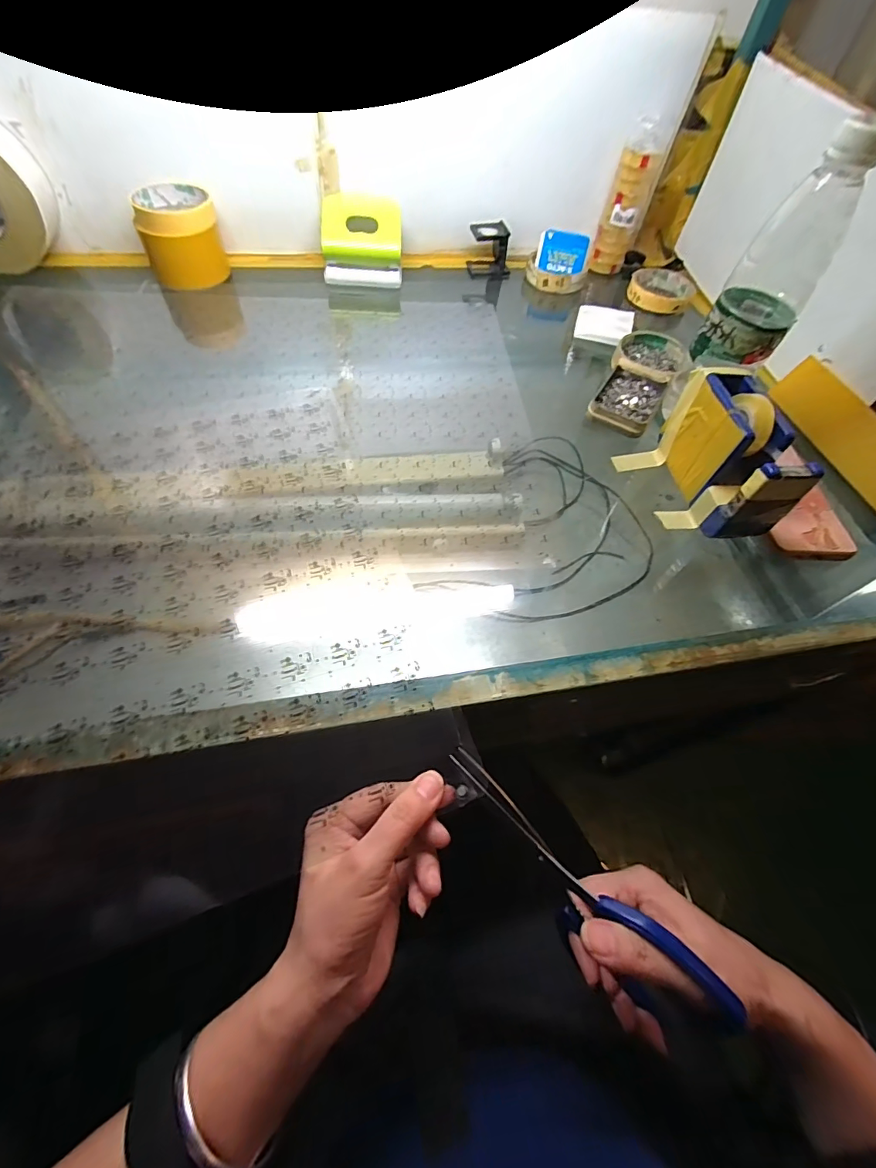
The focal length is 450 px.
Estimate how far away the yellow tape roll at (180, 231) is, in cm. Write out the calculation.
Edges: (165, 183), (193, 292)
Real span across the view: about 13.3 cm
Span in the image = sqrt((193 - 165)^2 + (292 - 183)^2) = 113 px
Distance = focal length * real span / span in the image = 450 * 13.3 / 113 = 53.0 cm
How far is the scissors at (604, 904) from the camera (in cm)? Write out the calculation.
Edges: (457, 748), (740, 1031)
Real span across the view: about 22.3 cm
Span in the image = sqrt((740 - 457)^2 + (1031 - 748)^2) = 400 px
Distance = focal length * real span / span in the image = 450 * 22.3 / 400 = 25.1 cm
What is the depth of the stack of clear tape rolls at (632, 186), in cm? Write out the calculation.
Edges: (656, 117), (603, 275)
Real span across the view: about 22.3 cm
Span in the image = sqrt((656 - 603)^2 + (275 - 117)^2) = 167 px
Distance = focal length * real span / span in the image = 450 * 22.3 / 167 = 60.1 cm
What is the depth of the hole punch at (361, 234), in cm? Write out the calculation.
Edges: (362, 194), (362, 287)
Real span across the view: about 11.8 cm
Span in the image = 287 - 194 = 93 px
Distance = focal length * real span / span in the image = 450 * 11.8 / 93 = 57.1 cm
